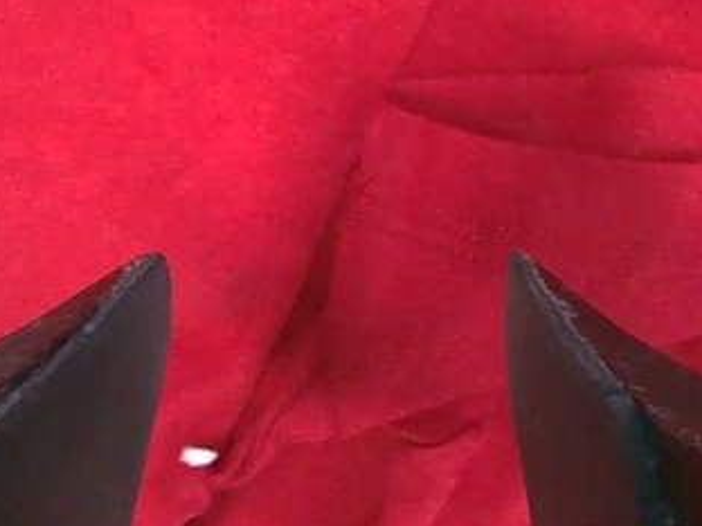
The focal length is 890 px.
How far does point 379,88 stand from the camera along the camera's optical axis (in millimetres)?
184

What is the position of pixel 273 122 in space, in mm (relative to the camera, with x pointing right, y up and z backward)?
(-16, 30, -186)

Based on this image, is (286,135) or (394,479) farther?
(394,479)

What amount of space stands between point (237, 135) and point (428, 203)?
0.043 metres

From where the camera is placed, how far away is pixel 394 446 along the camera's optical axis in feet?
0.712

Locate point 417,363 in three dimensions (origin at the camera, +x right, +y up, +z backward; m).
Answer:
(0.015, -0.022, -0.203)

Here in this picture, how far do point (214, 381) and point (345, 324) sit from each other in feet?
0.110

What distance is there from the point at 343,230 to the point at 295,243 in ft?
0.035

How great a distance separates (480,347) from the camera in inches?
7.96

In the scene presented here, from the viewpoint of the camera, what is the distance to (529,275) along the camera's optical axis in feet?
0.435

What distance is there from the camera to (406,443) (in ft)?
0.710

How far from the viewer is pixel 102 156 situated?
7.40 inches

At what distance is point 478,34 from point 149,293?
0.295 ft

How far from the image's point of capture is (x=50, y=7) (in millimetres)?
179

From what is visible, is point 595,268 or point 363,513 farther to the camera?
point 363,513

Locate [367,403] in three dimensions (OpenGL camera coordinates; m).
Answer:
(0.004, -0.032, -0.207)

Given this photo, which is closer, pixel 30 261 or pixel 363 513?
pixel 30 261

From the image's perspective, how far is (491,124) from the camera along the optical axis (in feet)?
0.617

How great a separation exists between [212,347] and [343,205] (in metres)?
0.044

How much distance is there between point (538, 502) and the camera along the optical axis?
12.1 centimetres

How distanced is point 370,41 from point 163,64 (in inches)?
1.71
